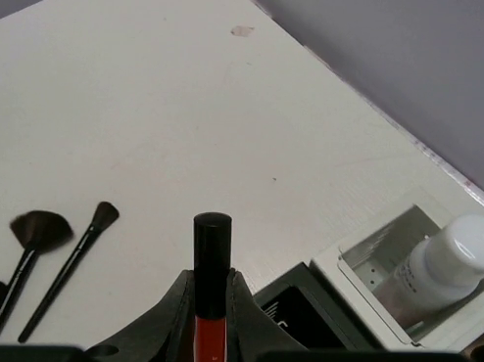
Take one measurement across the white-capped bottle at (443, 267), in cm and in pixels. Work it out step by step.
Actual span ≈ 4.2 cm
Endpoints: (422, 241), (467, 295)
Apparent span = √((467 − 422)² + (295 − 241)²) = 70 px
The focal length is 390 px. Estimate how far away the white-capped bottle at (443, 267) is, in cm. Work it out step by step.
Depth = focal length × actual span ÷ apparent span = 390 × 4.2 ÷ 70 = 23.4 cm
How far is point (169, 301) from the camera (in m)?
0.111
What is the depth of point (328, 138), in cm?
47.4
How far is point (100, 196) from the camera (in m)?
0.457
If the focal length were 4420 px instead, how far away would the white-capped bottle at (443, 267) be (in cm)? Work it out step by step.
Depth = focal length × actual span ÷ apparent span = 4420 × 4.2 ÷ 70 = 265.2 cm
